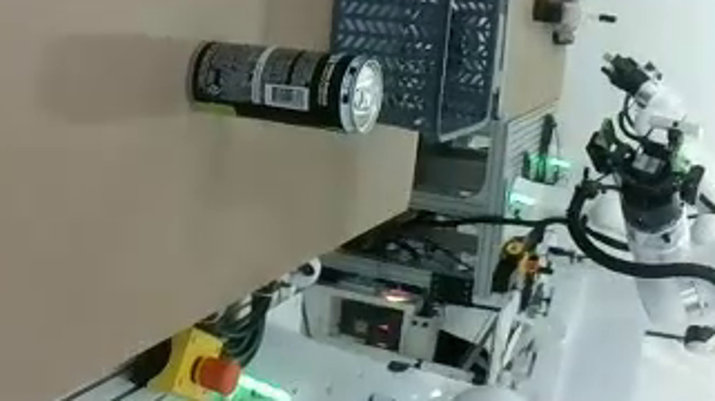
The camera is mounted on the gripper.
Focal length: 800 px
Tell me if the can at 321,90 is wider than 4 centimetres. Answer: Yes.
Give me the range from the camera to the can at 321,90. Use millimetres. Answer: 559 millimetres.
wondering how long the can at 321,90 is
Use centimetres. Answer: 15.0 centimetres.
